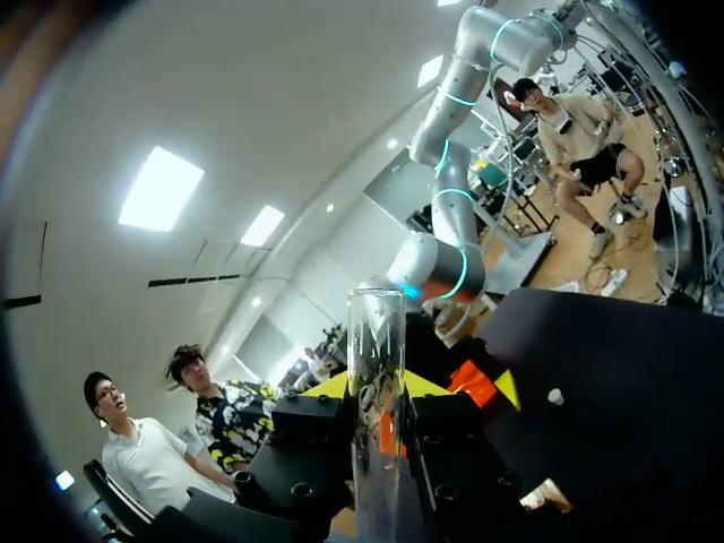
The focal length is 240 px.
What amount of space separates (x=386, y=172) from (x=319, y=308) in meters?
3.539

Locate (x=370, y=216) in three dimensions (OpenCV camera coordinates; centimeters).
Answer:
(-6.5, -148.5, 526.4)

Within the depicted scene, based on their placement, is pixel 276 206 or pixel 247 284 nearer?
pixel 276 206

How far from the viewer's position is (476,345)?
25.8 centimetres

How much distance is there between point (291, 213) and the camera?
341.2 centimetres

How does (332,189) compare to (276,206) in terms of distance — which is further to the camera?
(332,189)

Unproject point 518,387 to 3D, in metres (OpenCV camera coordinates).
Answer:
(0.278, 0.201, 0.369)

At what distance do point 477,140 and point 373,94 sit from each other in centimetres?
363.7

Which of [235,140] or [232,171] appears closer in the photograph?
[235,140]

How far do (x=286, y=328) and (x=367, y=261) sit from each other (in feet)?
8.168

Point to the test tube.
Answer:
[377,396]

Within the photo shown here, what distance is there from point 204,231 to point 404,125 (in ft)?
13.093

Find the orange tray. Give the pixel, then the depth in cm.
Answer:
(475,384), 39.8 cm

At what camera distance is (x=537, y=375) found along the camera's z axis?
345mm

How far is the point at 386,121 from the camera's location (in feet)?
11.516

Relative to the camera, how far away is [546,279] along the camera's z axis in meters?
1.614

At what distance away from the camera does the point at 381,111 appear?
3062 mm

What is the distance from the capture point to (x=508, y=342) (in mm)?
500

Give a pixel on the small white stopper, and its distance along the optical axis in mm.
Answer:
[556, 396], 253 mm

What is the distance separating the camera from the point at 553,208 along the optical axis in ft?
7.181

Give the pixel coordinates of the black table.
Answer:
(612, 351)
